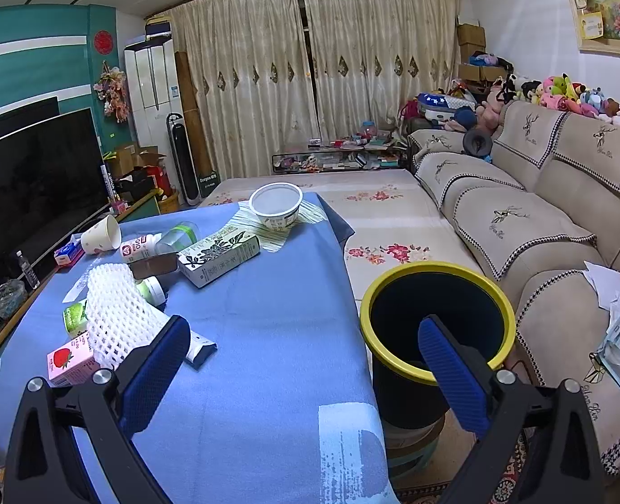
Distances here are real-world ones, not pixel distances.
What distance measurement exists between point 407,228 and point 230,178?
2118mm

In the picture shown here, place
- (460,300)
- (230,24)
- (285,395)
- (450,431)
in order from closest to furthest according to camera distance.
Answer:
1. (285,395)
2. (460,300)
3. (450,431)
4. (230,24)

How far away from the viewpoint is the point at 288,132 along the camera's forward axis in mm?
2748

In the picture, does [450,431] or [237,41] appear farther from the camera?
[237,41]

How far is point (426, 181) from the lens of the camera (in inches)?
70.42

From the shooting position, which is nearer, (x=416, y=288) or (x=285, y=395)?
(x=285, y=395)

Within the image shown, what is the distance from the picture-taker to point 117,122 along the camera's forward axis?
6.246 ft

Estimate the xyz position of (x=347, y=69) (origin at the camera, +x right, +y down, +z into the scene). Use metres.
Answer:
(0.394, -1.829, 2.339)

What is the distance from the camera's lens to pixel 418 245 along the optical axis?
4.397ft

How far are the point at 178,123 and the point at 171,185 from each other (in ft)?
2.03

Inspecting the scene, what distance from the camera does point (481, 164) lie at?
1501 millimetres

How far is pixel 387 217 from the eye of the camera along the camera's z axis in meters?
1.62

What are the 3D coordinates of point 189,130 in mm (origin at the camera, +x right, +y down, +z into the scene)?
(-1238, -1240, 2444)

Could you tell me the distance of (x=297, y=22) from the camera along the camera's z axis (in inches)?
80.40

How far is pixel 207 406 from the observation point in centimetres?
22.2

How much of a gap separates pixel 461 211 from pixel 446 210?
225 mm

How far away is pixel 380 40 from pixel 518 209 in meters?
2.21
